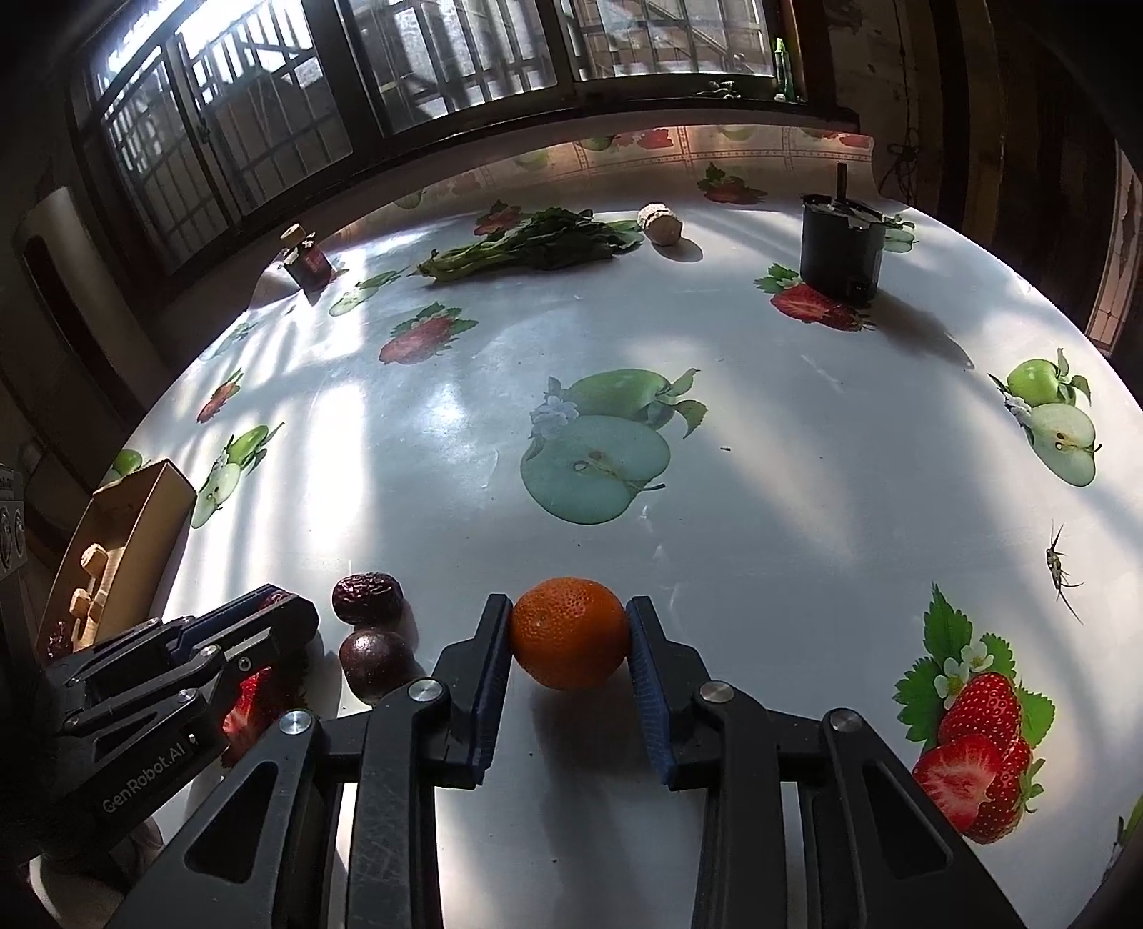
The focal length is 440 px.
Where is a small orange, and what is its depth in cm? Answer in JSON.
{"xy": [569, 633], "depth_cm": 10.4}
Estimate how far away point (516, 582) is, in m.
0.150
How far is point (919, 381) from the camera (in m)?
0.167
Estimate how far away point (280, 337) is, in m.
0.393
